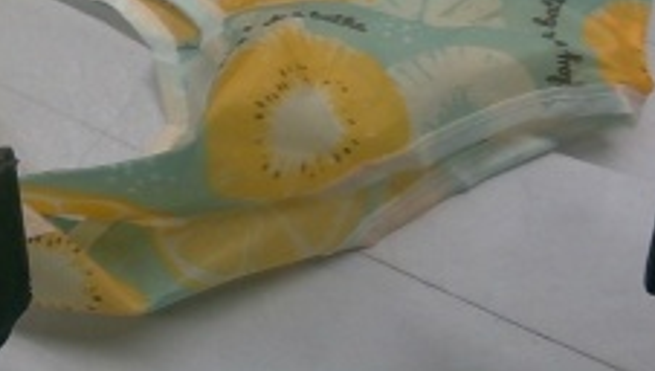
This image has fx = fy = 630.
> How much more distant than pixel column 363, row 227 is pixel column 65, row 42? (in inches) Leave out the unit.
1.6
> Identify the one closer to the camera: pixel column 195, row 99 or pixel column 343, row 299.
pixel column 343, row 299
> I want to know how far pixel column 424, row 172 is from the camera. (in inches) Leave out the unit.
5.8
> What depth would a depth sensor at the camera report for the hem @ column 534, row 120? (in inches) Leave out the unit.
6.0
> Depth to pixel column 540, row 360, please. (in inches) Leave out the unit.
5.5
